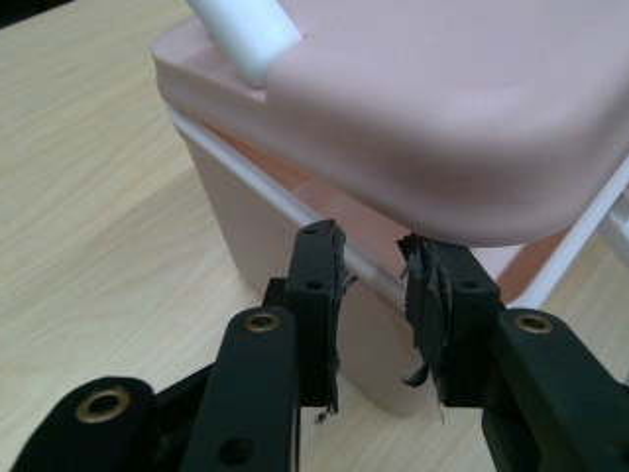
**Compute the depth of the lid @ (472, 109) in camera coordinates. (Unit: inches) Just the number.**
3.0

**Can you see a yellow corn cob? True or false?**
false

